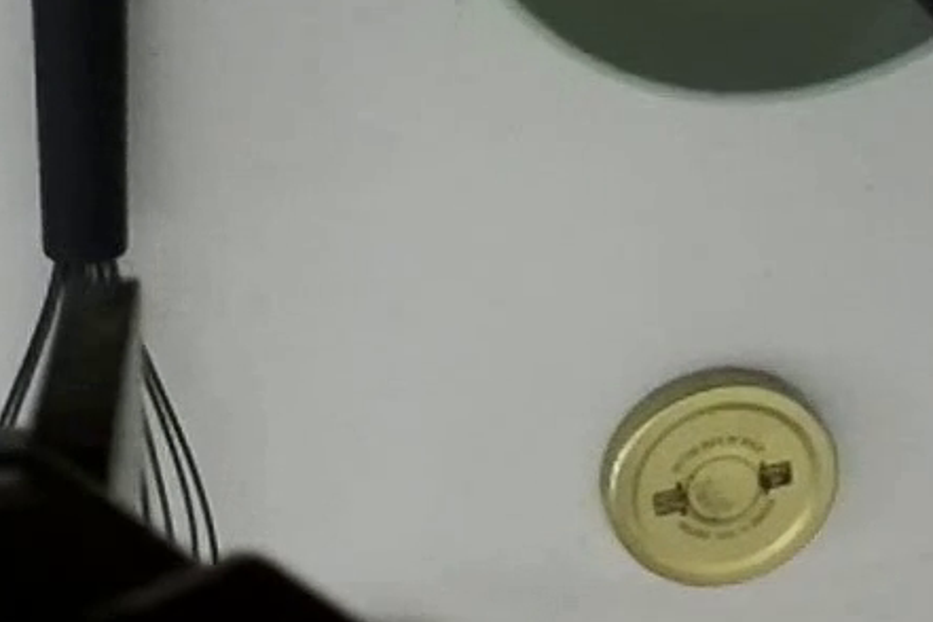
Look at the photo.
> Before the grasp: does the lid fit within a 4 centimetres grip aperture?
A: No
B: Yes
A
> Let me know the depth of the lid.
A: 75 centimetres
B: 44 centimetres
B
